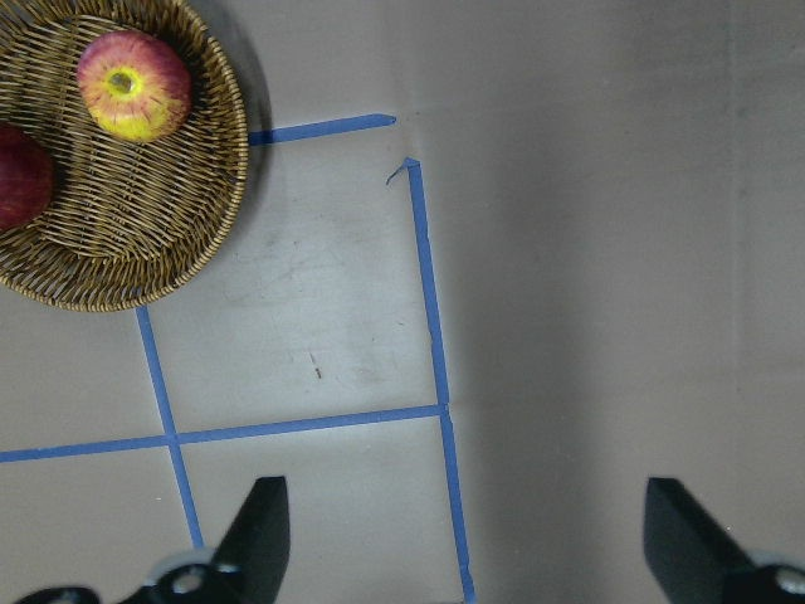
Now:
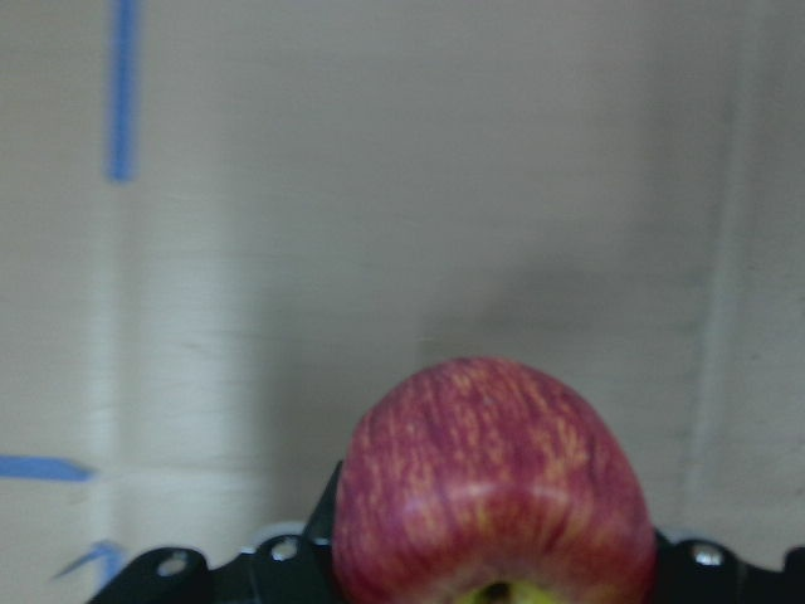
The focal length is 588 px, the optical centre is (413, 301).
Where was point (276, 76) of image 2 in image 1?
out of view
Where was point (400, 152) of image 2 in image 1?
out of view
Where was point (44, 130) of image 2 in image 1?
out of view
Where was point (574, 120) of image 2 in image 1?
out of view
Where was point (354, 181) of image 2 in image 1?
out of view
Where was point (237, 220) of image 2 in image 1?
out of view
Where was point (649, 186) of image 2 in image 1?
out of view
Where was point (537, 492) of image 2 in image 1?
out of view
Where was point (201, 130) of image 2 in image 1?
out of view
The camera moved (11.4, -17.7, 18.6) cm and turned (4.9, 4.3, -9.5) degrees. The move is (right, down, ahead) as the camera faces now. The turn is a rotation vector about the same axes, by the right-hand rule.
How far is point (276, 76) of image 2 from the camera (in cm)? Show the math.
Match in image 1: out of view, so can't triangulate
Estimated depth ≈ 22.5 cm
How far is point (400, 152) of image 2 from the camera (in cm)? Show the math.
Match in image 1: out of view, so can't triangulate
Estimated depth ≈ 22.8 cm
